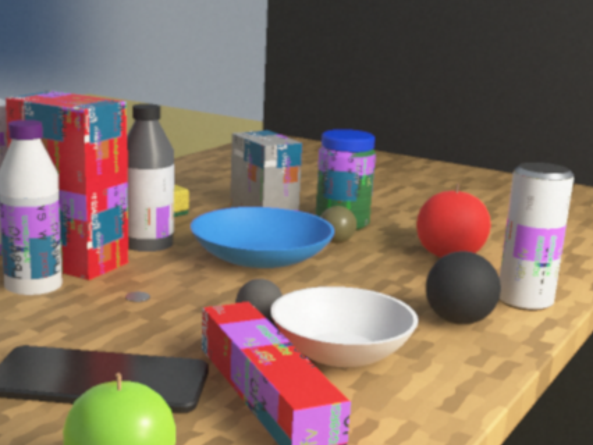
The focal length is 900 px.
Is distance camera to the bowl at (344,324) smaller than 100 cm?
1) Yes
2) No
1) Yes
Figure out whether point (412,248) or point (409,123) is nearer the camera.
1) point (409,123)
2) point (412,248)
2) point (412,248)
What depth does the camera see the box at (276,381) at?
1) 35.7 cm
2) 12.2 cm
3) 20.8 cm
4) 61.1 cm
4) 61.1 cm
Give me the depth of point (164,230).
1) 156.4 cm
2) 97.2 cm
3) 60.4 cm
4) 37.5 cm
2) 97.2 cm
Distance from the bowl at (344,324) to point (63,391)?
1) 12.6 cm
2) 25.8 cm
3) 6.1 cm
2) 25.8 cm
Answer this for the image: point (352,118) closer to the camera than point (63,391)?
1) Yes
2) No
2) No
Point (394,168) is how far from the camera?
1) 139.2 cm
2) 230.8 cm
1) 139.2 cm
the depth at point (568,385)?
1) 286.2 cm
2) 142.7 cm
2) 142.7 cm
